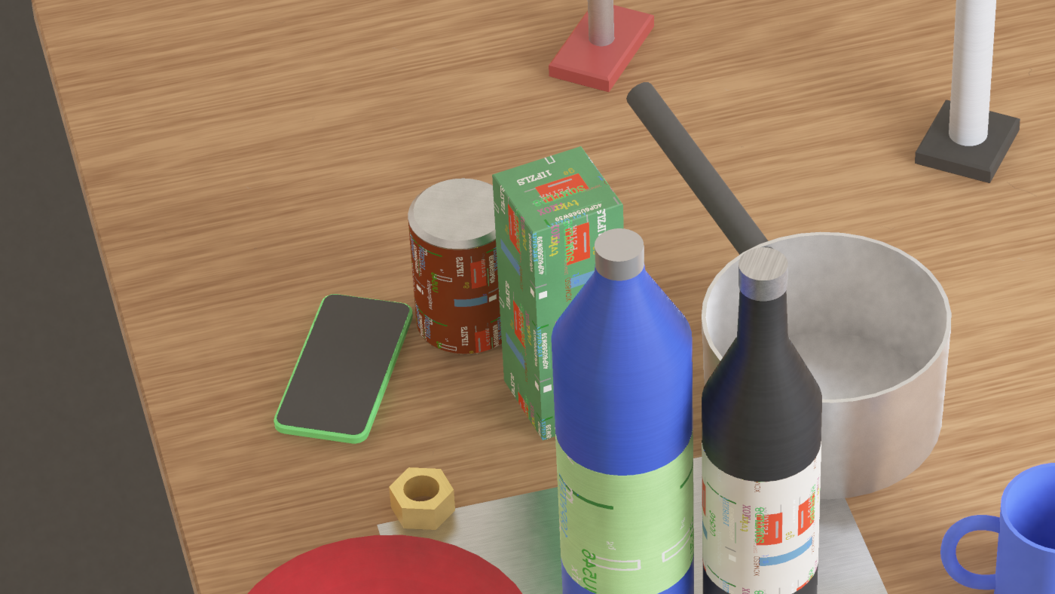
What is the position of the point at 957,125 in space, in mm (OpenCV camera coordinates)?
(322, -128, 2689)

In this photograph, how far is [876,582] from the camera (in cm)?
239.8

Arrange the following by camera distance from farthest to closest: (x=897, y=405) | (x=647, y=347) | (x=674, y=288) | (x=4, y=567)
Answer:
(x=4, y=567) → (x=674, y=288) → (x=897, y=405) → (x=647, y=347)

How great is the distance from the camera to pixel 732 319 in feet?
8.287

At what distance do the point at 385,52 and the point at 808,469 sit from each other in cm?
69.6

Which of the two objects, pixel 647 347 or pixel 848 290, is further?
pixel 848 290

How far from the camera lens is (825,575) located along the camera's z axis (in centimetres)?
240.4

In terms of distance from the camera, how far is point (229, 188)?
2717 millimetres

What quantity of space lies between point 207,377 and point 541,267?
302mm

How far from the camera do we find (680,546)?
2331 millimetres

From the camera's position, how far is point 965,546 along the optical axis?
242.0 centimetres

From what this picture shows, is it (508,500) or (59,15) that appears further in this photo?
(59,15)

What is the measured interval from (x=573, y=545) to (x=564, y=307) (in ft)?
0.602

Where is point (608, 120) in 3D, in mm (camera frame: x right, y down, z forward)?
(62, -135, 2758)

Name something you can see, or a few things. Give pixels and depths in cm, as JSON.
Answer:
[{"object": "mug", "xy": [1016, 537], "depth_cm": 229.6}, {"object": "can", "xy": [456, 266], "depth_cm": 251.0}]

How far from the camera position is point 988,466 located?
2.474 metres

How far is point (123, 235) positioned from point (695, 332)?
0.439 meters

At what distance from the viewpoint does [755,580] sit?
2.324 meters
